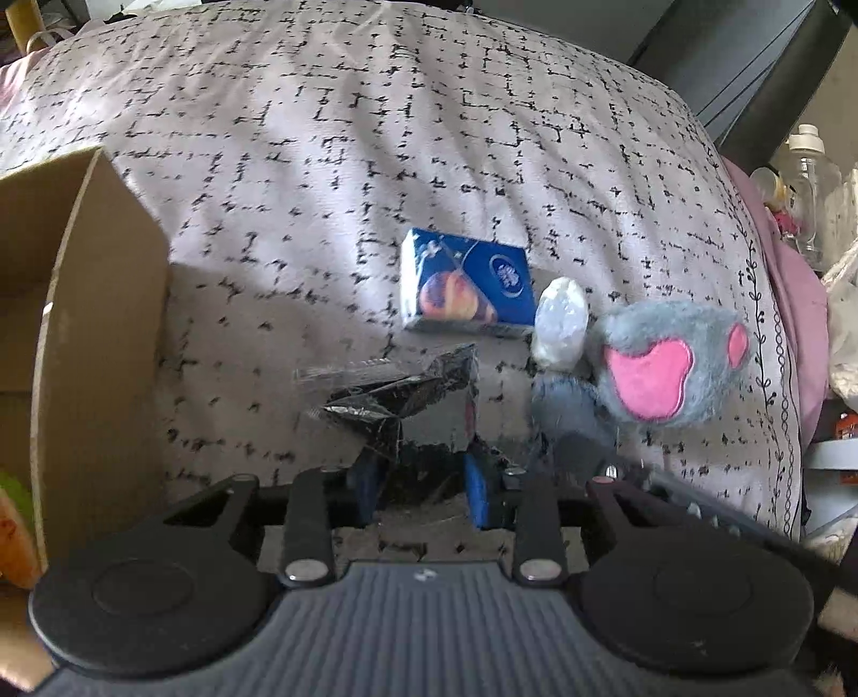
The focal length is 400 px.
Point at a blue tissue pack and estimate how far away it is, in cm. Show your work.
Location: (457, 284)
Edges: (400, 277), (531, 287)
Apparent size = sqrt((531 - 400)^2 + (287 - 277)^2) = 131 px
Physical size: about 7.1 cm
Depth = focal length * physical size / apparent size = 400 * 7.1 / 131 = 21.7 cm
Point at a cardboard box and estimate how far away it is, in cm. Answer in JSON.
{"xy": [87, 427], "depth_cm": 9.7}
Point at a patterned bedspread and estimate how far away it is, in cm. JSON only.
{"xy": [284, 139], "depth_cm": 22.8}
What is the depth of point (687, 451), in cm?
22.8
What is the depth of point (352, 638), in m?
0.045
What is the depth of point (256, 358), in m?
0.182
